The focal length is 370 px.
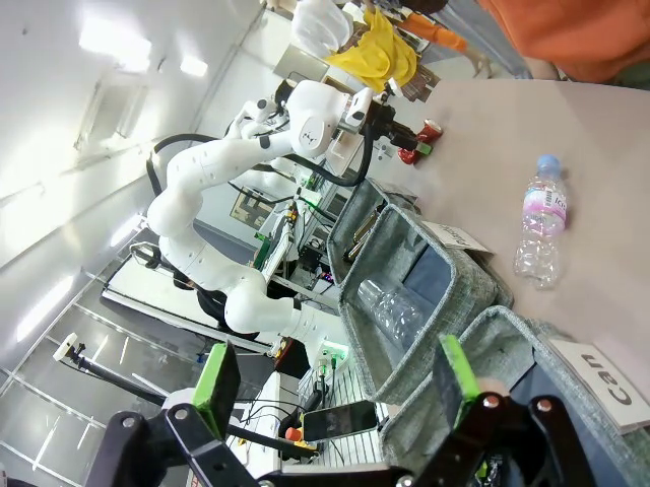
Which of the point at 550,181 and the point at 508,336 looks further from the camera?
the point at 550,181

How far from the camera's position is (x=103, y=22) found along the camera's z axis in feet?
6.41

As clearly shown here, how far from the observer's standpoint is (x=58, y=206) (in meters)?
2.55

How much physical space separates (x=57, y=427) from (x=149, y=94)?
10.915 ft

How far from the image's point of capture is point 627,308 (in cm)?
26.2

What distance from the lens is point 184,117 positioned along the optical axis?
4.56 m

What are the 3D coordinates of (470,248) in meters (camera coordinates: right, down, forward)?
(0.201, -0.003, 0.486)

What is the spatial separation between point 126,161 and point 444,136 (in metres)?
3.74

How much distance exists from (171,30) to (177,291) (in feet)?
8.85

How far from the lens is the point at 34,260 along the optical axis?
2.48 metres

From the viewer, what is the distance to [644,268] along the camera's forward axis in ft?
0.84

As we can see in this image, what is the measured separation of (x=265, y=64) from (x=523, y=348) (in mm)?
5881

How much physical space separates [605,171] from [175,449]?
18.72 inches

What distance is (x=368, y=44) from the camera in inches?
84.61

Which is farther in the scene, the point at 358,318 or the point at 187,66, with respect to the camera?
the point at 187,66

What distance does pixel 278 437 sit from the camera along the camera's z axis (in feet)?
3.43

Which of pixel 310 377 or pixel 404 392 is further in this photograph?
pixel 310 377

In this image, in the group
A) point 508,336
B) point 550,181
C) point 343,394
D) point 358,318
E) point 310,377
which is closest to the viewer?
point 508,336

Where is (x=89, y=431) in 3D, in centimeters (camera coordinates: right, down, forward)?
(-205.4, 157.9, 246.1)

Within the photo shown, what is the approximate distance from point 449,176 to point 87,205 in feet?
11.57

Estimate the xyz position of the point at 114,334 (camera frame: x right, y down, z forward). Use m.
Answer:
(-2.175, 0.863, 3.289)

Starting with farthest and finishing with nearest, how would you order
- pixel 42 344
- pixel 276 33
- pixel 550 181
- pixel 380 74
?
pixel 276 33 > pixel 42 344 > pixel 380 74 > pixel 550 181

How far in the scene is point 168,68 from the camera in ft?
11.01
